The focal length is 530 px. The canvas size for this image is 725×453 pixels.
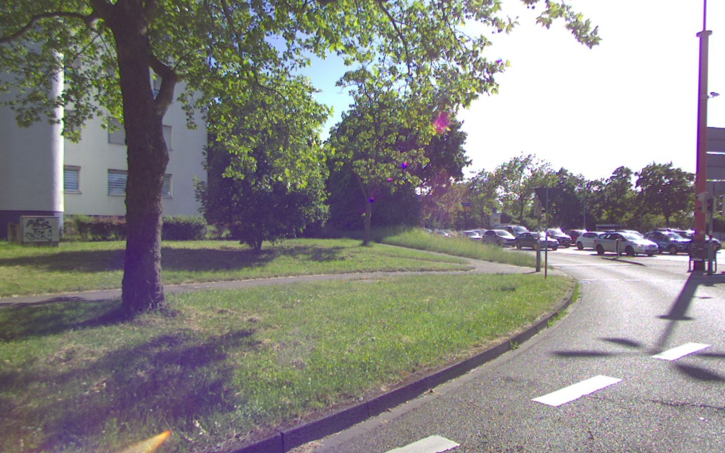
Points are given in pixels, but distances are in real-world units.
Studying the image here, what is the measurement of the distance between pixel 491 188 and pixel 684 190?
2891 cm

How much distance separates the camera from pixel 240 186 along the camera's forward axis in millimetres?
21624

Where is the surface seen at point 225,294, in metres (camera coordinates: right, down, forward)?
(-2.81, 1.33, 10.62)

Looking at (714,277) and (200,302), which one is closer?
(200,302)

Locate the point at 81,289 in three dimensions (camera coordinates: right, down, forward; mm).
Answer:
(-6465, 1390, 11751)

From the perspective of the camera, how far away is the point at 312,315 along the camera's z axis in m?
8.39

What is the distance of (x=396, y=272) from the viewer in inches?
692

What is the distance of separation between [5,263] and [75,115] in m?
4.21

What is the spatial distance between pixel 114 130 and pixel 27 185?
7.86 m

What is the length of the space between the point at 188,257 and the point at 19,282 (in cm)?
641

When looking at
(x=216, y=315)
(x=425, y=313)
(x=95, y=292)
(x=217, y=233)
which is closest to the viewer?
(x=216, y=315)

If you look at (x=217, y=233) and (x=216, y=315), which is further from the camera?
(x=217, y=233)

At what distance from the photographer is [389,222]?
40590 mm

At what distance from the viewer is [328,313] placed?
8.75 m

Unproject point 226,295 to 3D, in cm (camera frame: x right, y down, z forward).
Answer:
(-276, 134, 1050)

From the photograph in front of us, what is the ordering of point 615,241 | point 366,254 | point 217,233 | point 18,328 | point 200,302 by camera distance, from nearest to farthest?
point 18,328 → point 200,302 → point 366,254 → point 217,233 → point 615,241

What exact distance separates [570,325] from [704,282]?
10.4m

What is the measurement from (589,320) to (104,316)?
26.7ft

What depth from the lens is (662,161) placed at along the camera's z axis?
79.6 m

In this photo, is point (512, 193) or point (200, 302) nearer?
point (200, 302)

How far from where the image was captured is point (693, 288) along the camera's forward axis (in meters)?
15.4

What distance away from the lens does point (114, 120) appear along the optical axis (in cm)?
2825

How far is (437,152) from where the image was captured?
45.6 m
